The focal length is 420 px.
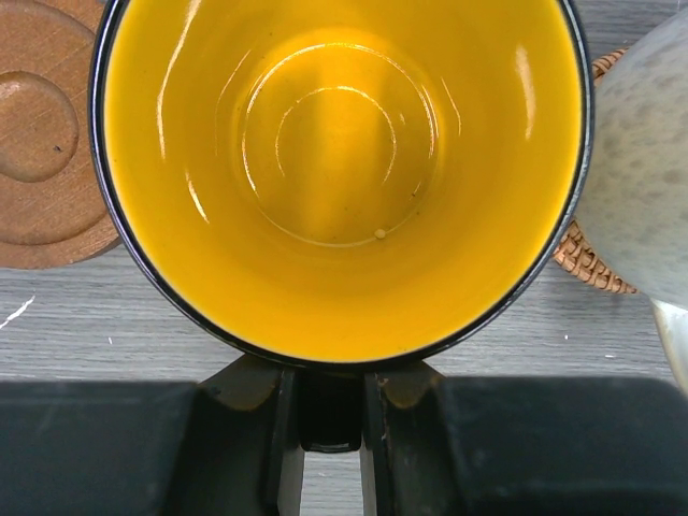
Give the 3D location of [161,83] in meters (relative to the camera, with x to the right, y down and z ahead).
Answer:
(-0.039, -0.039, 0.092)

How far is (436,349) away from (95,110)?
82 millimetres

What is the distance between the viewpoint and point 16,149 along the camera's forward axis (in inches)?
6.33

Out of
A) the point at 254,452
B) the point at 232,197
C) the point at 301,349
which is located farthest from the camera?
the point at 232,197

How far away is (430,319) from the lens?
0.090 m

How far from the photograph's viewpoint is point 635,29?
163 mm

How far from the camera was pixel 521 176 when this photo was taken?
3.68 inches

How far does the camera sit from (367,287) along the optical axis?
10.9 cm

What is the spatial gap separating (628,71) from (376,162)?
7.6 cm

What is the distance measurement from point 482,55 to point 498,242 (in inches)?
1.79

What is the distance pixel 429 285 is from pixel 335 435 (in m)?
0.042

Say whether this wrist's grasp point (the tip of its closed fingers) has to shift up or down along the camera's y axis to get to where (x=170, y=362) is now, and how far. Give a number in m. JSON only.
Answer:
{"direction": "down", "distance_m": 0.025}

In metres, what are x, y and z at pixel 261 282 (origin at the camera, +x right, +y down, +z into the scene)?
(-0.019, 0.005, 0.104)

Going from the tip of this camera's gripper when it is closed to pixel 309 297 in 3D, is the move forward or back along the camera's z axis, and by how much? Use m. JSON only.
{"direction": "back", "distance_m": 0.044}

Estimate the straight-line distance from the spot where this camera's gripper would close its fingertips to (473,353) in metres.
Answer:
0.071

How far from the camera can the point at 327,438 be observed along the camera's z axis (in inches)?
3.92

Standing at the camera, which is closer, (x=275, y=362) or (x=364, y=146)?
(x=275, y=362)

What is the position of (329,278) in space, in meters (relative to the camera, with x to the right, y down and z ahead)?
(-0.002, 0.004, 0.116)

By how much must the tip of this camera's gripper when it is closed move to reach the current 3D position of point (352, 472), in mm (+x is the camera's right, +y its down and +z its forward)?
(8, 76, 38)

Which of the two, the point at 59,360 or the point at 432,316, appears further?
the point at 59,360

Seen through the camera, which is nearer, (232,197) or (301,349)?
(301,349)

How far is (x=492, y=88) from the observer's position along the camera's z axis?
0.101m

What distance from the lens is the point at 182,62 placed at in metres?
0.096

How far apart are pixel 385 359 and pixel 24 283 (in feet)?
0.546

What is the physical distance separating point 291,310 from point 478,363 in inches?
4.47

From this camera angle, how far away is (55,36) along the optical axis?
152mm

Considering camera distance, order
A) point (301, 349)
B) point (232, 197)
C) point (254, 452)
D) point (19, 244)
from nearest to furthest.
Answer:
point (254, 452) < point (301, 349) < point (232, 197) < point (19, 244)
